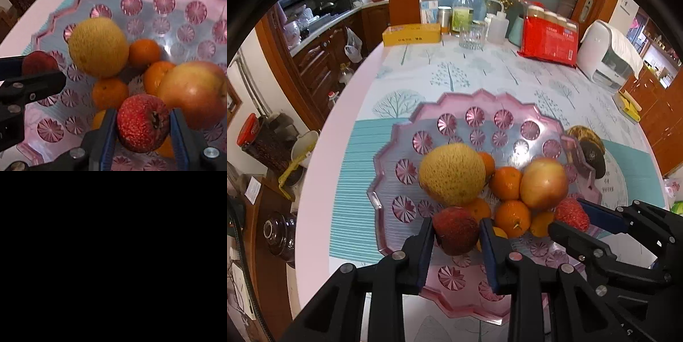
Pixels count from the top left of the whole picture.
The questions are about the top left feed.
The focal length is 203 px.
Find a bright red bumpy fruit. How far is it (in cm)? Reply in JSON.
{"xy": [142, 121], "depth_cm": 10.4}
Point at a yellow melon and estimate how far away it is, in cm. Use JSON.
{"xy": [97, 46], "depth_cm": 18.6}
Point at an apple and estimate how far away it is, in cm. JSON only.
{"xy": [193, 94], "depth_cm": 15.7}
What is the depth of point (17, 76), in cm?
14.8
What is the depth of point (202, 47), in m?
0.239
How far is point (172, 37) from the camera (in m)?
0.259
